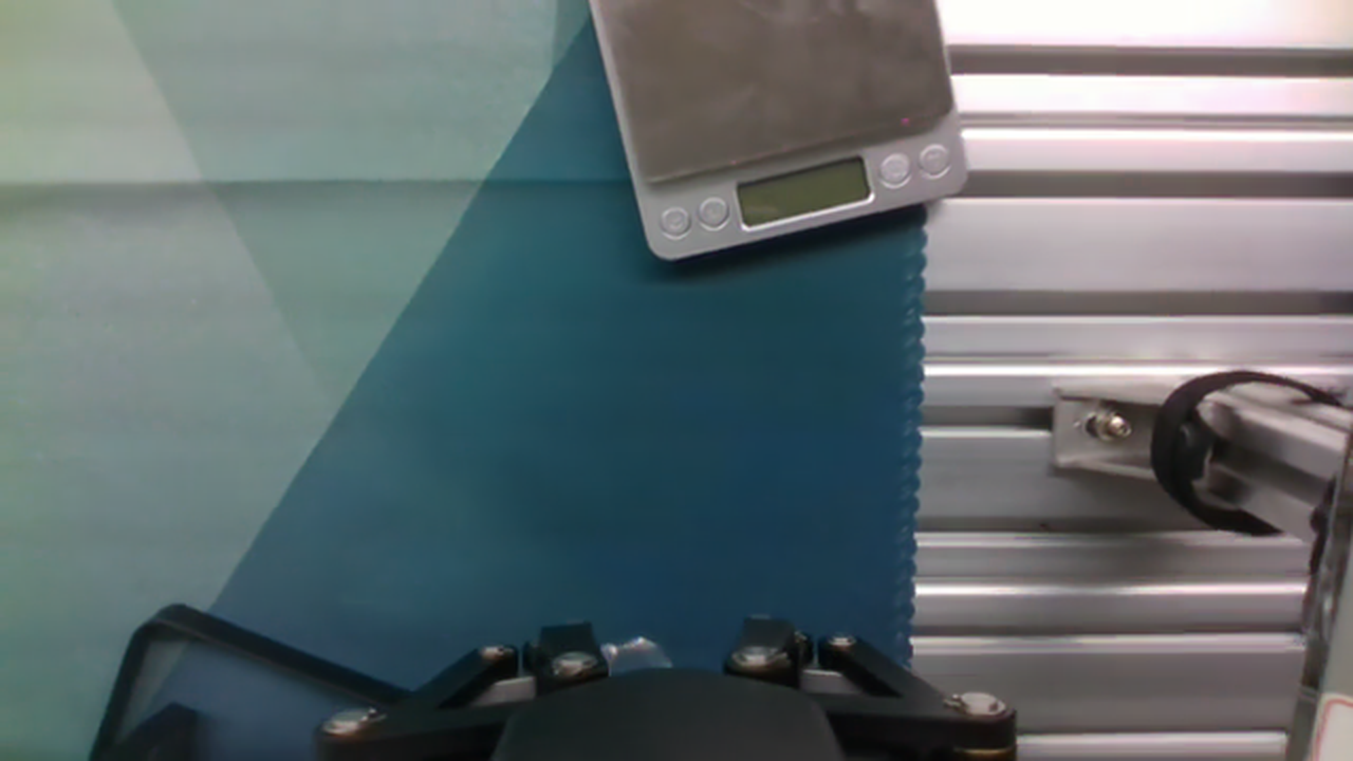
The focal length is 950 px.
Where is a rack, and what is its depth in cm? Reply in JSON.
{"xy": [191, 656], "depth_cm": 33.6}
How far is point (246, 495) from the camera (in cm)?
32.8
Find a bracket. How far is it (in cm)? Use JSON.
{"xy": [1214, 430], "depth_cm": 29.2}
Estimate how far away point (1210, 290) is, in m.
0.328
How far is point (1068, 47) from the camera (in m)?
0.314
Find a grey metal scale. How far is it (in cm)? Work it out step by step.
Position in the image: (772, 117)
Edges: (621, 133), (947, 58)
Span in pixels = sqrt((947 - 621)^2 + (133 - 58)^2) = 335 px
Physical span: about 10.3 cm
Distance from the camera = focal length * physical span / span in pixels = 950 * 10.3 / 335 = 29.2 cm
